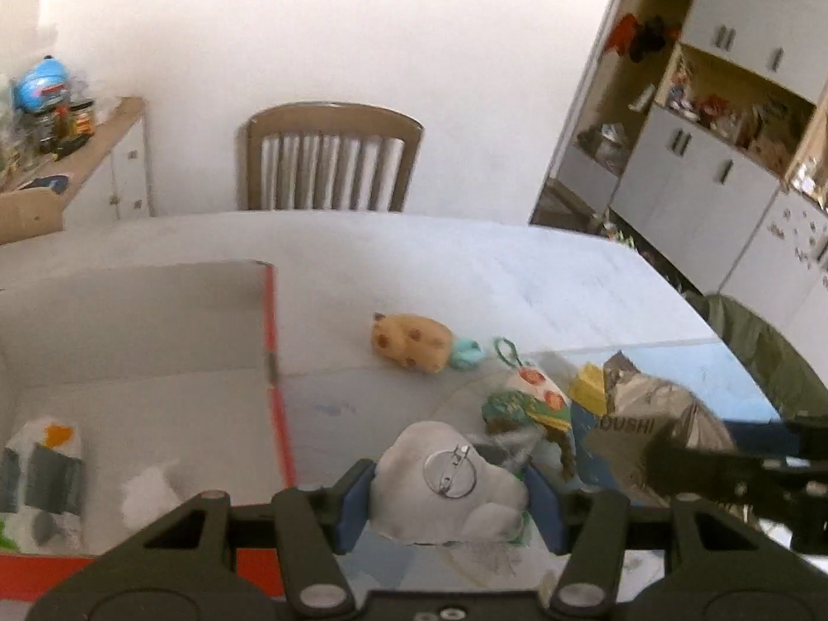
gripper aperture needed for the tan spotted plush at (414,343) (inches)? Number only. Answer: 1.9
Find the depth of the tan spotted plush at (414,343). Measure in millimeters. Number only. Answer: 381
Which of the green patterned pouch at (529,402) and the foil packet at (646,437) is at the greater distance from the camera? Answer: green patterned pouch
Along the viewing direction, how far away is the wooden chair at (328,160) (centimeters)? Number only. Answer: 103.6
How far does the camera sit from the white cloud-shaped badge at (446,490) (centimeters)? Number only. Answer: 13.6
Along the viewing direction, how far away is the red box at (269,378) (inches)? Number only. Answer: 9.4
